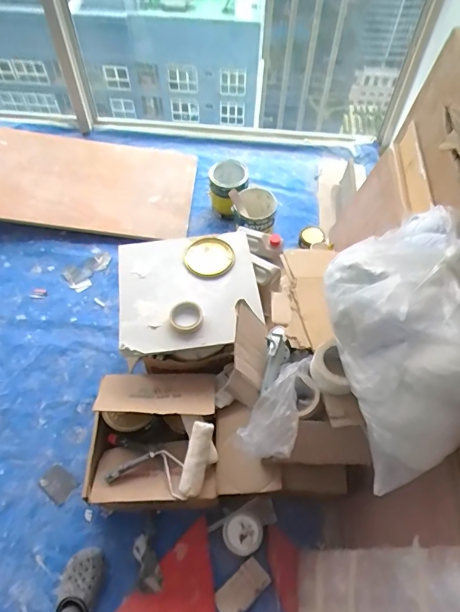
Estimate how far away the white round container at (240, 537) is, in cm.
121.1
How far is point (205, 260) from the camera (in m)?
1.370
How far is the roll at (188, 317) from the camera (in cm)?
123.2
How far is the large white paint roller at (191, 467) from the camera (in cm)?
112.7
